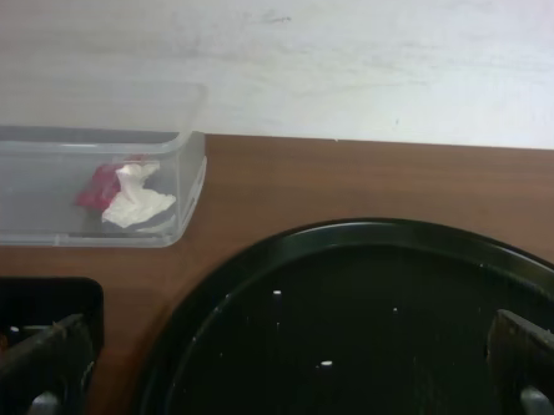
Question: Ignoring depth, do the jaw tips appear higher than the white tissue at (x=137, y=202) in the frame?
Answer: No.

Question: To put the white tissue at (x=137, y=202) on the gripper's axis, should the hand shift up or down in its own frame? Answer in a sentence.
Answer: In the gripper's frame, the vertical direction toward the white tissue at (x=137, y=202) is down.

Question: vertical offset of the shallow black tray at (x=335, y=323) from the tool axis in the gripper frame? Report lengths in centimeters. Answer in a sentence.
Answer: The up/down move of the end effector in its own frame that lines it up with the shallow black tray at (x=335, y=323) is 15.4 cm down.

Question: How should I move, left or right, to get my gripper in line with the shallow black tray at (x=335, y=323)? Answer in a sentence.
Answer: To bring the tool in line with the shallow black tray at (x=335, y=323), nudge it right.

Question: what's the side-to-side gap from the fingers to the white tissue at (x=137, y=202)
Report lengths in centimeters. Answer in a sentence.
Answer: The arm's lateral step to align the jaws with the white tissue at (x=137, y=202) is 14.7 cm left.

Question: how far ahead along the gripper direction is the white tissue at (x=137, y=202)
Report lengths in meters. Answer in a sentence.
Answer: Ignoring sideways offset, the white tissue at (x=137, y=202) is ahead of the fingertips along the approach axis by 0.267 m.

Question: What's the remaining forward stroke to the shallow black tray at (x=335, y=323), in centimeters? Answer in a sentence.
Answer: To be level with the shallow black tray at (x=335, y=323), the gripper must still advance 16.2 cm.

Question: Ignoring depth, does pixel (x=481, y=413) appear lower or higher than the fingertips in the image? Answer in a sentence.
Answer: Pixel (x=481, y=413) is lower in the image.

